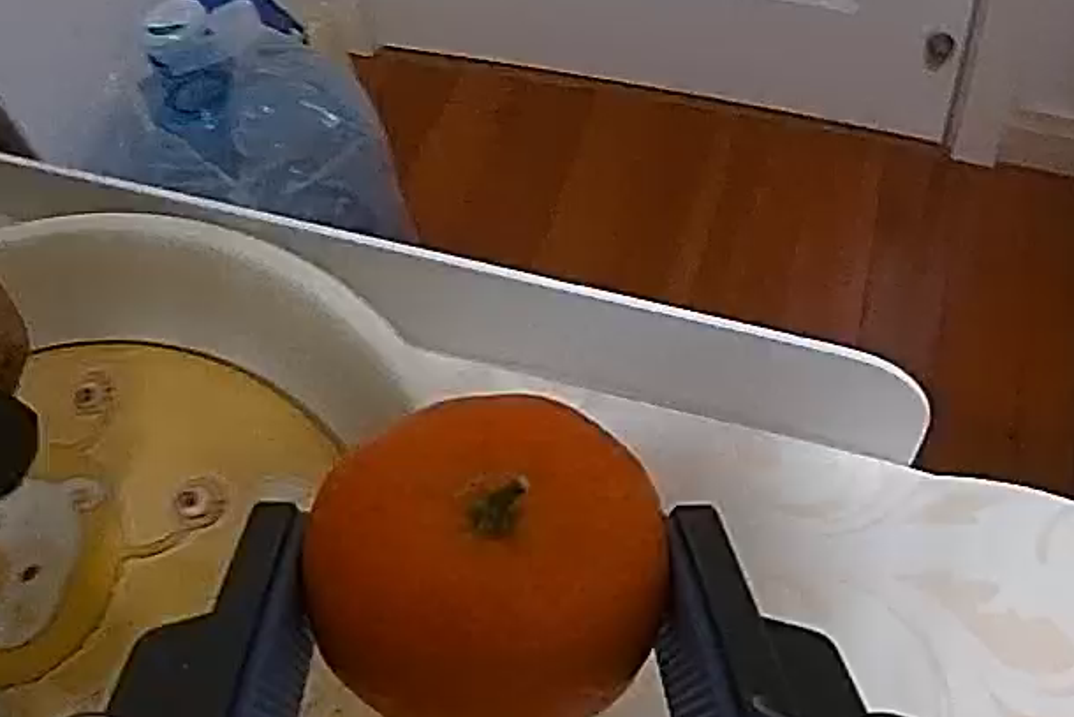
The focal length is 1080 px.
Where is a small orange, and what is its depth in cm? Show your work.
Location: (486, 554)
Edges: (303, 571), (666, 571)
Size in pixels = 666 − 303 = 363 px
Actual size ≈ 3.7 cm
Distance = focal length × actual size / size in pixels = 1080 × 3.7 / 363 = 11.0 cm
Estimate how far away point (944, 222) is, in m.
1.169
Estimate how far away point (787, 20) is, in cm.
118.1
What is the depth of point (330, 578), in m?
0.105
